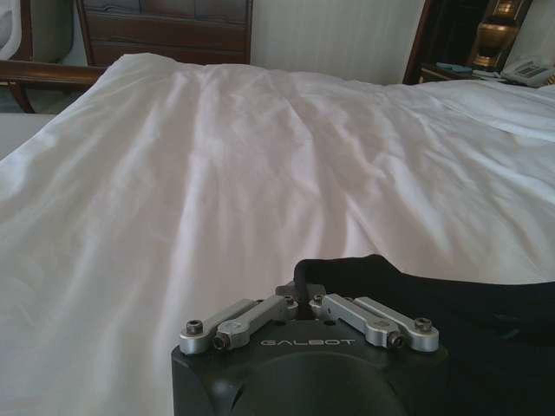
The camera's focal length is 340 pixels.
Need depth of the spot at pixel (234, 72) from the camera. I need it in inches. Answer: 41.8 inches
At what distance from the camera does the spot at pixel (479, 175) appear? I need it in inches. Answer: 23.6 inches
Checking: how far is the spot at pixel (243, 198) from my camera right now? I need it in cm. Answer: 43.4 centimetres
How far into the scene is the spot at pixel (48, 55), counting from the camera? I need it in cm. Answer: 223.3 centimetres
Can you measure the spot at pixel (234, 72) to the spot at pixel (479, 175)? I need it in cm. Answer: 77.1 centimetres
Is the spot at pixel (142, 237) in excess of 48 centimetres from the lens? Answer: No
